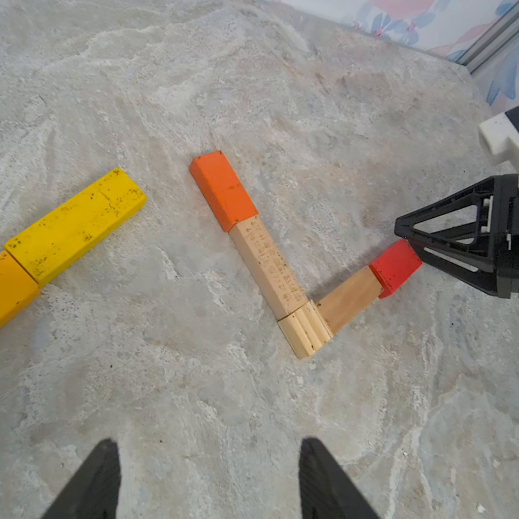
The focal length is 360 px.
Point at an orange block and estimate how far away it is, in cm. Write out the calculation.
Position in the image: (217, 180)
Endpoints: (203, 155), (240, 221)
Apparent size = √((240 − 203)² + (221 − 155)²) = 76 px
Actual size ≈ 5.8 cm
Depth = focal length × actual size / apparent size = 360 × 5.8 / 76 = 27.5 cm
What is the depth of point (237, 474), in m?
0.22
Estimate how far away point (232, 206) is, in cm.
28.4
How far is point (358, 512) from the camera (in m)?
0.07
